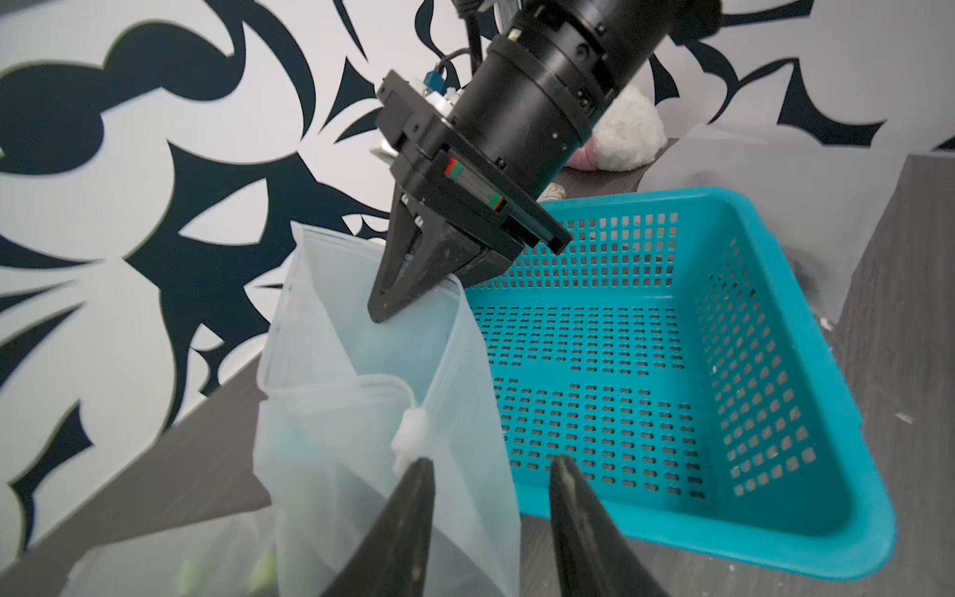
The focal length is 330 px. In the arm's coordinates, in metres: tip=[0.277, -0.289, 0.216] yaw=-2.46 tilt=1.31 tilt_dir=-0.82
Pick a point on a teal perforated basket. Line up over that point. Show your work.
Teal perforated basket: at (664, 369)
Spot straight below the gripper: (565, 592)
Offset right in the image ≈ 0.117 m
Offset up in the image ≈ 0.141 m
Image right, in the arm's axes = (cos(yaw), sin(yaw)) = (cos(-2.46), sin(-2.46)) = (-0.777, -0.630)
Image up, in the arm's axes = (-sin(yaw), cos(yaw)) = (0.630, -0.777)
Move = offset right * image right + offset up * image up = 0.117 * (-0.777, -0.630) + 0.141 * (0.630, -0.777) = (-0.002, -0.183) m
Target = tip + move = (0.277, -0.289) + (-0.002, -0.183) = (0.275, -0.472) m
Length of the move = sqrt((-0.002)^2 + (-0.183)^2) = 0.183 m
Lined up before moving (within 0.02 m)? 0.183 >= 0.02, so no
